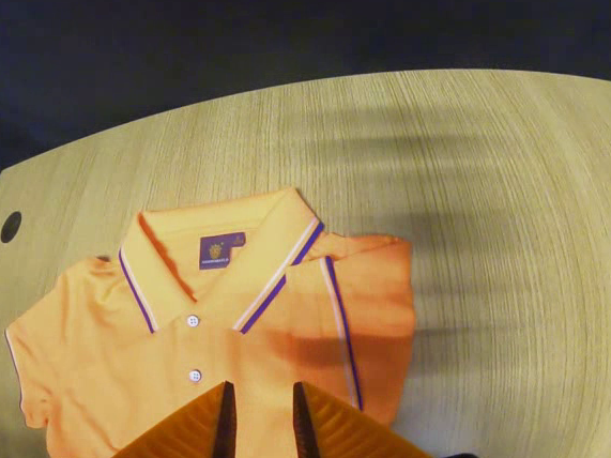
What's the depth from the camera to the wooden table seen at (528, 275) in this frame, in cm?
20.3 centimetres

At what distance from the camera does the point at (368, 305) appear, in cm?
20.7 centimetres

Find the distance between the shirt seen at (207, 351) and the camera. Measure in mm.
213 millimetres

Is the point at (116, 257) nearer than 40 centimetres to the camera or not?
yes

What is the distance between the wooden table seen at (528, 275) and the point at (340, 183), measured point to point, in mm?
162 millimetres

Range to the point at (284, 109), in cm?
31.5 centimetres

